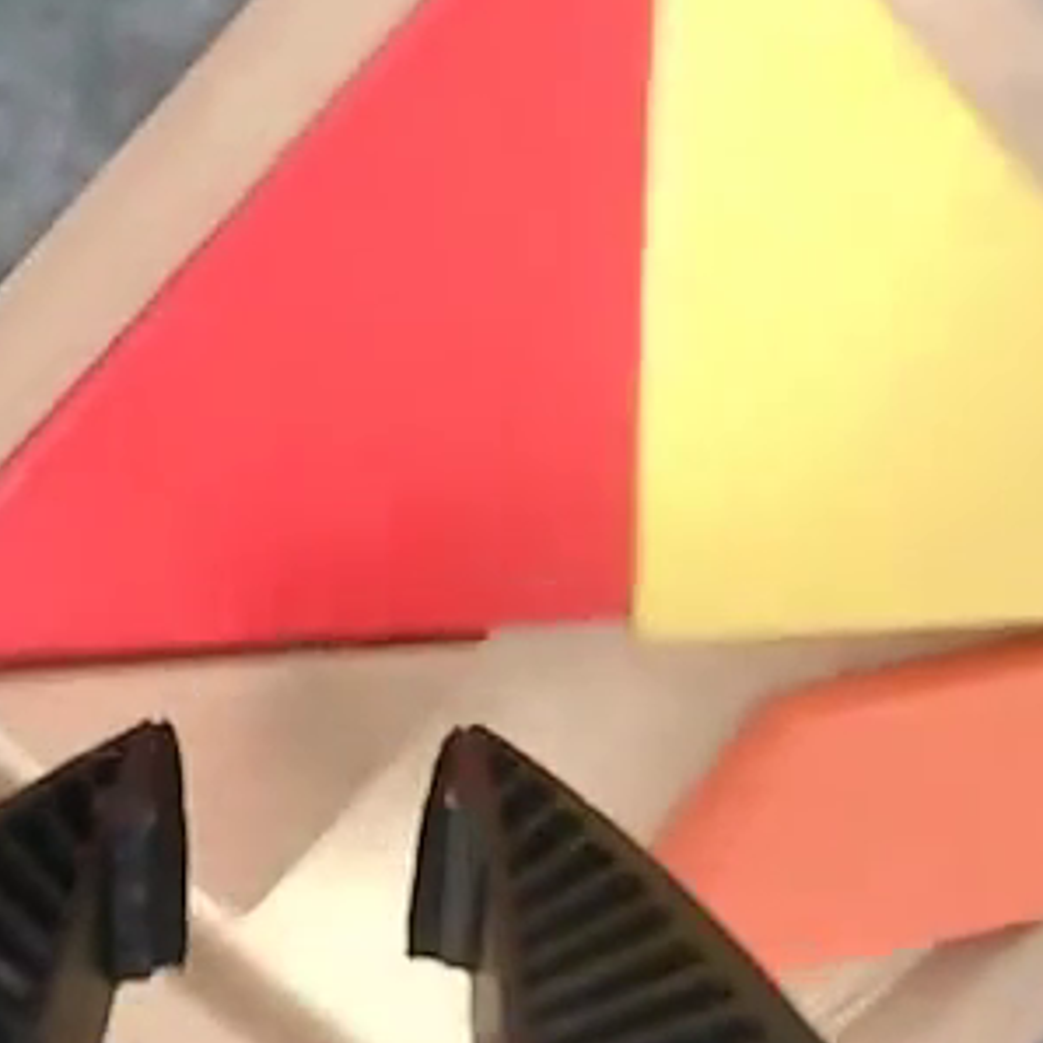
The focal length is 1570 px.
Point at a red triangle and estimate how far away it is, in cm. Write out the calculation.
Pixel: (358, 432)
Edges: (247, 199), (629, 544)
Size in the image = sqrt((629 - 247)^2 + (544 - 199)^2) = 515 px
Actual size ≈ 4.4 cm
Depth = focal length * actual size / size in the image = 1570 * 4.4 / 515 = 13.4 cm
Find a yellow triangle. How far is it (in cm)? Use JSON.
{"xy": [918, 414], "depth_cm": 13.5}
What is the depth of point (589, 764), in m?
0.148
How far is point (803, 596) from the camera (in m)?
0.139
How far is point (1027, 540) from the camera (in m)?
0.139
